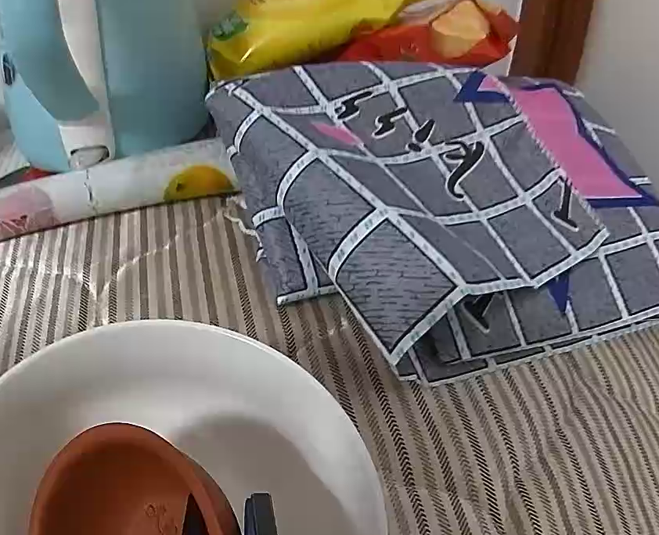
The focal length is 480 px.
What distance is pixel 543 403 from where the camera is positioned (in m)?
0.20

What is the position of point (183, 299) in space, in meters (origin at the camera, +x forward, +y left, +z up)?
(0.223, 0.069, -0.015)

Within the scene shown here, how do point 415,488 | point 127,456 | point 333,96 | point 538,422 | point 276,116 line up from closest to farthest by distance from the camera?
point 127,456 < point 415,488 < point 538,422 < point 276,116 < point 333,96

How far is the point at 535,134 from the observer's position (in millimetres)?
263

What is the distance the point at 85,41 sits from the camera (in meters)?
0.23

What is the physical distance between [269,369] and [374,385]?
0.08 meters

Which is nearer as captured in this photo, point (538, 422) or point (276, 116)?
point (538, 422)

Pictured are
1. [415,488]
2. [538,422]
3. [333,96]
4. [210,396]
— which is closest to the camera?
[210,396]

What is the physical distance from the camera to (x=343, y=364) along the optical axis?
20.5 centimetres

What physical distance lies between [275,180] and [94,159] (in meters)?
0.13

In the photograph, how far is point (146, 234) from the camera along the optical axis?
25.6 centimetres

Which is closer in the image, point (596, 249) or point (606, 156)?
point (596, 249)

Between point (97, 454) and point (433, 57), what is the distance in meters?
0.30

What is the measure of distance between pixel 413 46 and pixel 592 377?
0.23 m

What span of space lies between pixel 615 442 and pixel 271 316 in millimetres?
179

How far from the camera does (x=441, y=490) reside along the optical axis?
168 millimetres

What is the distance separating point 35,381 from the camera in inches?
4.68

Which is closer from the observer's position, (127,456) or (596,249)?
(127,456)

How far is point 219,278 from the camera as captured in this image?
0.23 metres

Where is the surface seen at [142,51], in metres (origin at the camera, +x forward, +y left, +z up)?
(0.257, 0.103, 0.137)

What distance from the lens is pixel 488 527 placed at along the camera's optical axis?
0.16 metres

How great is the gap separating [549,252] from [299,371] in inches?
6.56

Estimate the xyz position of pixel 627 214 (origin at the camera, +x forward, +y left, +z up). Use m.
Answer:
(0.259, -0.186, 0.044)
